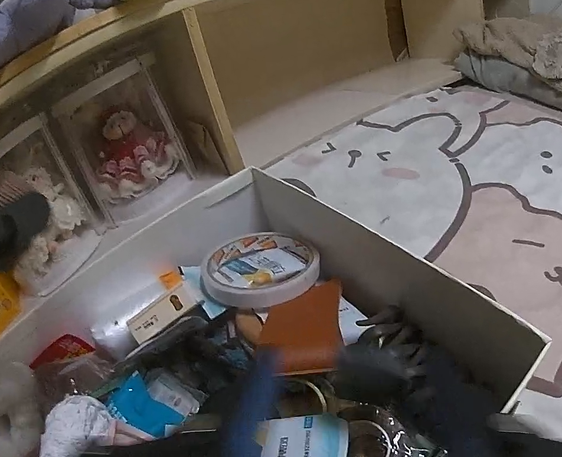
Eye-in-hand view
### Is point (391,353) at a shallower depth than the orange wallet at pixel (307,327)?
Yes.

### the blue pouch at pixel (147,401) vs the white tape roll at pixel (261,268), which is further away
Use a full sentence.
As for the blue pouch at pixel (147,401) and the white tape roll at pixel (261,268), the farther away is the white tape roll.

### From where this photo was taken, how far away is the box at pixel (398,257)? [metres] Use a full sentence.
In this image, the depth of the box at pixel (398,257) is roughly 0.200 metres.

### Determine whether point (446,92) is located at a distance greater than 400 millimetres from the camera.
Yes.

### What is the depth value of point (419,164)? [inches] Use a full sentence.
Seen from the camera, point (419,164) lies at a depth of 18.6 inches.

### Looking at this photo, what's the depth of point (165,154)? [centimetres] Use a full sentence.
Relative to the camera, point (165,154) sits at a depth of 52.8 centimetres.

